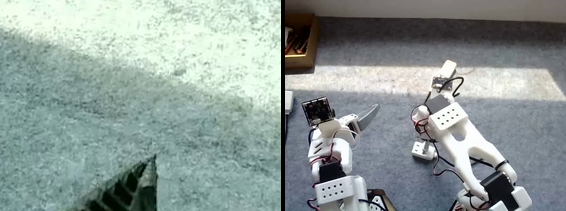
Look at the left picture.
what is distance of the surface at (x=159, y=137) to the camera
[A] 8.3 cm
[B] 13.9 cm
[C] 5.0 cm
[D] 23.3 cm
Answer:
[D]
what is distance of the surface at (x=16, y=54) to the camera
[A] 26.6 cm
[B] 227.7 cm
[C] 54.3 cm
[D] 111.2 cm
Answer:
[A]
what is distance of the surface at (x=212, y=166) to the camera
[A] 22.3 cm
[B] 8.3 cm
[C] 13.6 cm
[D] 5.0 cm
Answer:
[A]
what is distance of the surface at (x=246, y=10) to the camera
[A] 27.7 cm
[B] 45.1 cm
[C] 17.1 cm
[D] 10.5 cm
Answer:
[A]
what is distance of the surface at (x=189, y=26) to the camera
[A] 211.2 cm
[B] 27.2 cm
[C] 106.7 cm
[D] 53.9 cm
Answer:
[B]
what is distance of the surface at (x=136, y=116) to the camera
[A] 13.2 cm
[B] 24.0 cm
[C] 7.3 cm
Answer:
[B]
